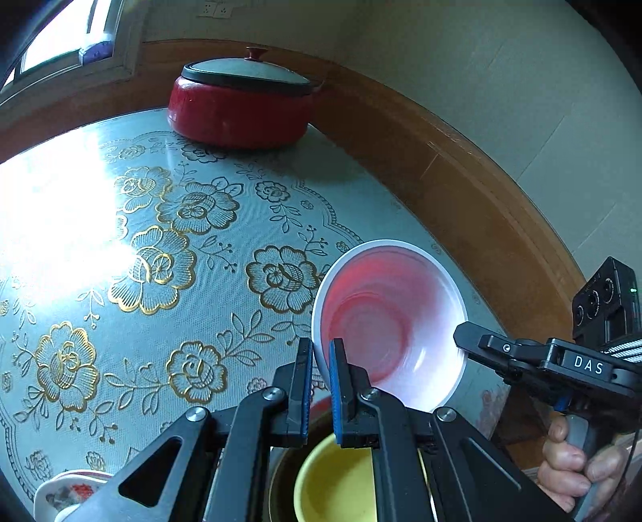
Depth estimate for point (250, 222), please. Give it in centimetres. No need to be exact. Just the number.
31
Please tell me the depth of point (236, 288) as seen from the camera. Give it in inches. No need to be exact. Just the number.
10
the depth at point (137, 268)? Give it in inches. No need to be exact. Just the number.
9
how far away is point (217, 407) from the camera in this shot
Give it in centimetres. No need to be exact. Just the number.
18
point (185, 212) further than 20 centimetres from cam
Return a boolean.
true
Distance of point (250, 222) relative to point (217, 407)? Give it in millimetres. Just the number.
230
